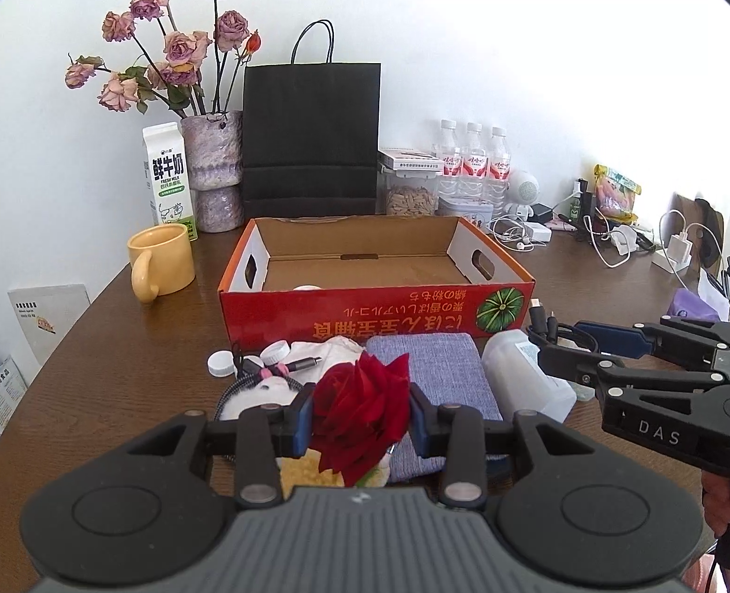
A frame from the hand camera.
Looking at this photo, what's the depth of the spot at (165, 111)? Close to 0.596 m.
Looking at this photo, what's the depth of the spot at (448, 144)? Close to 0.686 m.
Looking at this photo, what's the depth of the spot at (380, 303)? Close to 0.330 m.
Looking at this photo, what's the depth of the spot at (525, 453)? Close to 0.074 m.
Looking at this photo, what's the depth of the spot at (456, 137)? Close to 0.690 m.
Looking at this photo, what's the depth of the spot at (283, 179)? Close to 0.615 m.
